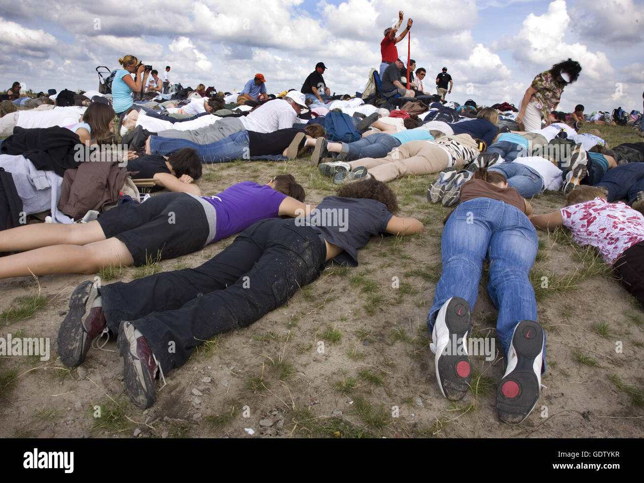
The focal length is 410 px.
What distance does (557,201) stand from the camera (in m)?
5.51

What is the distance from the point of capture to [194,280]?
268 centimetres

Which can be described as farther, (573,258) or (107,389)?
(573,258)

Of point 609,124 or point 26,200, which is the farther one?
point 609,124

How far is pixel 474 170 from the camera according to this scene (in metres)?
5.44

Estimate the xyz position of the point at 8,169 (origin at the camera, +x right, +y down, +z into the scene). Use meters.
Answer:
(-2.71, -0.62, 3.52)

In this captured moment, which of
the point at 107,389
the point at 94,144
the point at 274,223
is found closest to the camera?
the point at 107,389

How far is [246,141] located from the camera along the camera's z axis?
656 cm

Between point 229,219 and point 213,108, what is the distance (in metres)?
7.49

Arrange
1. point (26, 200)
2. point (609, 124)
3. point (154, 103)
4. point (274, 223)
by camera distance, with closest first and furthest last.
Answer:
point (274, 223), point (26, 200), point (154, 103), point (609, 124)

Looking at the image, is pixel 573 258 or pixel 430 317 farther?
pixel 573 258

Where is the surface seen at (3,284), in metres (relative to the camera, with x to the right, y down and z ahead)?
(-2.30, 0.31, 2.94)

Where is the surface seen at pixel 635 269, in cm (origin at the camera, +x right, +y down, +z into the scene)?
(237, 21, 308)

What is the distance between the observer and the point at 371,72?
40.6 feet

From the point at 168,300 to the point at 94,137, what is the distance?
12.4 ft

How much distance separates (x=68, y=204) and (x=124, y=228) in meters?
0.87

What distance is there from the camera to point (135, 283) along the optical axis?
2485 mm

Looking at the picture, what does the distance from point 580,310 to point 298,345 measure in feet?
6.83

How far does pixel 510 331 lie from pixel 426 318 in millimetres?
647

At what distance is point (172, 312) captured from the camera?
229 cm

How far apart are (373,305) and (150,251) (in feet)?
5.92

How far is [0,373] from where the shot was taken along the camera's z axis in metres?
2.16

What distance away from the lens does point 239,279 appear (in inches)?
106
